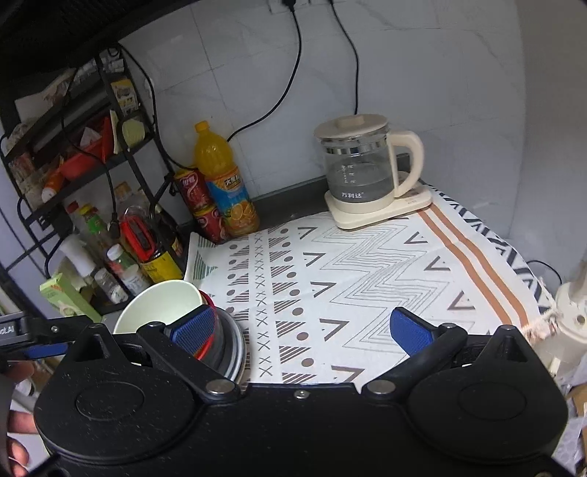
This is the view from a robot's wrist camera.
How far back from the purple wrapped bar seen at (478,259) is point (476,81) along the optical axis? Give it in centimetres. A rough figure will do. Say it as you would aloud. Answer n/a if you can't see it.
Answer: n/a
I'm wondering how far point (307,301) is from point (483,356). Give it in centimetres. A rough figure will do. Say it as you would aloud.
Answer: thirty-nine centimetres
